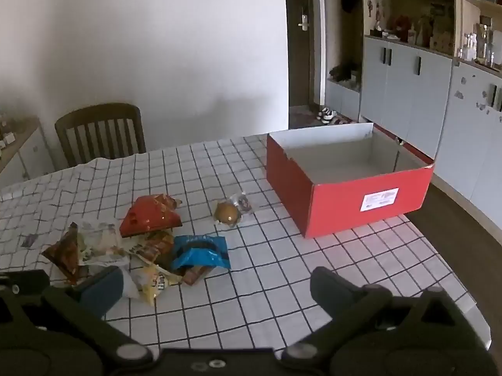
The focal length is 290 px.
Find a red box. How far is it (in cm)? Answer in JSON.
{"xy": [350, 158], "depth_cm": 63.3}
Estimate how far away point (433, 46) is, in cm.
151.8
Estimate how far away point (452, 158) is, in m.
1.517
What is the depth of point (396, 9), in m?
1.818
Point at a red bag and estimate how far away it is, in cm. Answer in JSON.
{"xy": [152, 212], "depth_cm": 47.2}
